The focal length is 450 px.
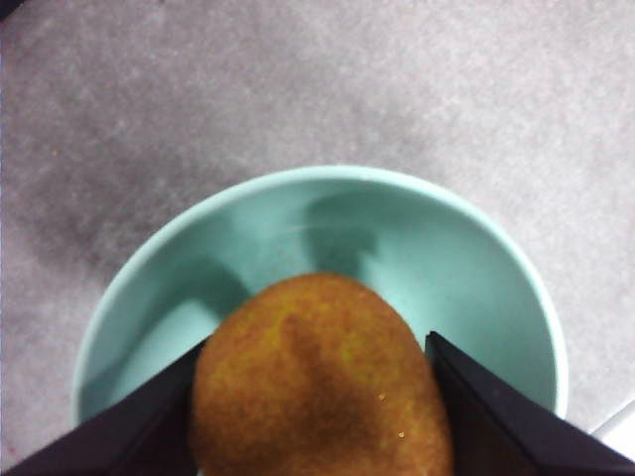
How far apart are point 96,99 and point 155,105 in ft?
0.060

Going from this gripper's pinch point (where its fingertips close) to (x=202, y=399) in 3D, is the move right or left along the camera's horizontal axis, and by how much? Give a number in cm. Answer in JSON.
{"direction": "left", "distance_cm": 2.4}

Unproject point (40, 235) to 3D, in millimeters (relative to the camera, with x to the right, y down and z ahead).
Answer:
(-95, -1, 152)

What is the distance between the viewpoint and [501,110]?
6.34 inches

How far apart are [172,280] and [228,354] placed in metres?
0.045

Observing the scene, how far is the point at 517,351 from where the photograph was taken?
128mm

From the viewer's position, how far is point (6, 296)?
0.153 meters

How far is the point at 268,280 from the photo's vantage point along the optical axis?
15.8 centimetres

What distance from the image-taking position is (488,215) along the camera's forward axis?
6.55 inches

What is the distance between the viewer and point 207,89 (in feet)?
0.492

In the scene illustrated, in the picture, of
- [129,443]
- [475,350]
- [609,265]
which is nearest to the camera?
[129,443]

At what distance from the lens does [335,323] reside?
0.087 meters

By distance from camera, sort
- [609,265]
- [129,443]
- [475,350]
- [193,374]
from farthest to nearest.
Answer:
[609,265] > [475,350] > [193,374] > [129,443]

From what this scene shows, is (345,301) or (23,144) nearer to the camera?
(345,301)

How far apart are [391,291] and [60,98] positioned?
12.8 centimetres

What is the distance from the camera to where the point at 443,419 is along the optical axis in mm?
101

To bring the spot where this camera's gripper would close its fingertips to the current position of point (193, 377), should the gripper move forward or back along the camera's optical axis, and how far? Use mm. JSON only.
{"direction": "back", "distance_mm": 27}

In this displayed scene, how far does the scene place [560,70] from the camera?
0.161 metres

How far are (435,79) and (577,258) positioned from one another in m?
0.087

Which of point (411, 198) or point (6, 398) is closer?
point (411, 198)

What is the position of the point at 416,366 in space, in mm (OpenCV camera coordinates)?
(18, 26, 90)

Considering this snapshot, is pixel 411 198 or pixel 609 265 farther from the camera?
pixel 609 265

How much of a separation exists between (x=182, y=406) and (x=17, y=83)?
0.120 metres

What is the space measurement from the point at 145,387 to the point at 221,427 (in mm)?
21

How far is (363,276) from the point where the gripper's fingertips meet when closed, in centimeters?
4.3

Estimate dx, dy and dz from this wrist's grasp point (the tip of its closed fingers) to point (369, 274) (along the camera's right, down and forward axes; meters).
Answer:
(0.015, -0.017, 0.038)

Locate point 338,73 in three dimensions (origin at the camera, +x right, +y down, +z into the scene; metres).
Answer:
(0.005, -0.056, 0.153)
